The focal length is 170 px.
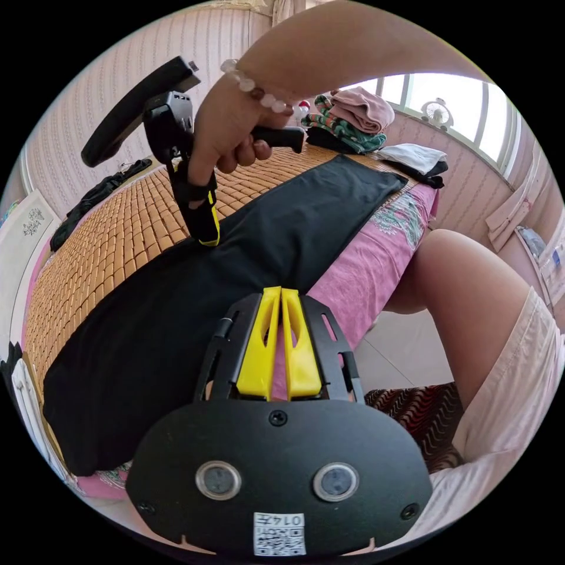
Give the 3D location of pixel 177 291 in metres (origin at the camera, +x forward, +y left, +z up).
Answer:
(0.178, 0.128, -0.003)

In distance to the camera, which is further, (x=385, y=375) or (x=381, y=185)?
(x=385, y=375)

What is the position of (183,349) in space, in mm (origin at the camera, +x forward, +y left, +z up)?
(149, 105, -63)

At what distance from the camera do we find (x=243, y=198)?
12.61 inches

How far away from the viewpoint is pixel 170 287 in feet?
0.58

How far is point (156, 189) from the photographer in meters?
0.41

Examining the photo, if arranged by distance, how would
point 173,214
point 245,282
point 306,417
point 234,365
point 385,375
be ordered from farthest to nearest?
point 385,375 > point 173,214 > point 245,282 > point 234,365 > point 306,417

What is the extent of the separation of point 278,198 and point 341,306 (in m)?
0.23

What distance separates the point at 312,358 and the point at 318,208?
10.78 inches

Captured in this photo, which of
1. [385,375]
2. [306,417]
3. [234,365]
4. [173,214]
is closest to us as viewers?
[306,417]

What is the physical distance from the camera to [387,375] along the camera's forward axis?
0.64m

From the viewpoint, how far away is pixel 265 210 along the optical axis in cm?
26.6

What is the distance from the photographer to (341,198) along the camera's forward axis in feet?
1.01

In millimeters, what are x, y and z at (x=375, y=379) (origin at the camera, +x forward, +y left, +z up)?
(639, -428, -421)

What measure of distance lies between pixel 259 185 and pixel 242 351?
398mm

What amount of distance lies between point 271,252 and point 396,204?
1.251 feet

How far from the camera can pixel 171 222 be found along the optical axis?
28.2cm

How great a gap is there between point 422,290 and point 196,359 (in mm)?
437

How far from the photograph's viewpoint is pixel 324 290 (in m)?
0.20

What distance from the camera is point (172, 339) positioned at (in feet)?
0.50

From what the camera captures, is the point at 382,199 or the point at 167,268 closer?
the point at 167,268

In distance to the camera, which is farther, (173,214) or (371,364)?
(371,364)

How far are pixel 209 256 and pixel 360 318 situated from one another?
8.57 inches
